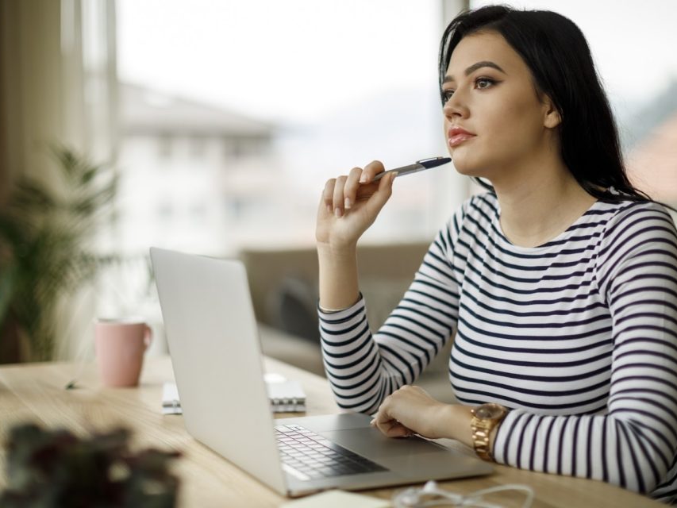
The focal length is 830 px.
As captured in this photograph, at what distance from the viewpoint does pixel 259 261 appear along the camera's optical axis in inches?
123

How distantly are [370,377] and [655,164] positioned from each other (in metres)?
3.44

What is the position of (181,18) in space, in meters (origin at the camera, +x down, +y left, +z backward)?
(-1.02, 0.68, -3.56)

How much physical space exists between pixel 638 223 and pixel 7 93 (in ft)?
8.83

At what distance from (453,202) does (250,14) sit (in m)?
1.42

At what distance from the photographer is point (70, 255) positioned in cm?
301

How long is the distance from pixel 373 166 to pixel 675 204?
11.3ft

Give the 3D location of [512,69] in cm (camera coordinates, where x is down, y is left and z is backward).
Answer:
(-27, -26, -122)

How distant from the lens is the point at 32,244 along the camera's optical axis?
2851mm

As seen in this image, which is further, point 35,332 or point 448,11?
point 448,11

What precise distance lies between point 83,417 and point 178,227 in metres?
2.64

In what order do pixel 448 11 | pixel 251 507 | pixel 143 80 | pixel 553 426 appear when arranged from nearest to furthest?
pixel 251 507 < pixel 553 426 < pixel 143 80 < pixel 448 11

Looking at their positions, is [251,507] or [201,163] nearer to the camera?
[251,507]

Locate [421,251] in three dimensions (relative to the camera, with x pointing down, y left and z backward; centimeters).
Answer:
(-1, -34, -342)

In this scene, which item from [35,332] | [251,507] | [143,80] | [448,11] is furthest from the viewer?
[448,11]

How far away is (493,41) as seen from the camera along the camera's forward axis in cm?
124

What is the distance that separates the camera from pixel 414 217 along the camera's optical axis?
14.3ft

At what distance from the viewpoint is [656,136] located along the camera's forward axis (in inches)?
169

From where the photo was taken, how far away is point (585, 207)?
47.9 inches

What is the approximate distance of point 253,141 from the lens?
391 cm

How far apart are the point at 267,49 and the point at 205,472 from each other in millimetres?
3131

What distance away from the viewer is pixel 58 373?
1488mm
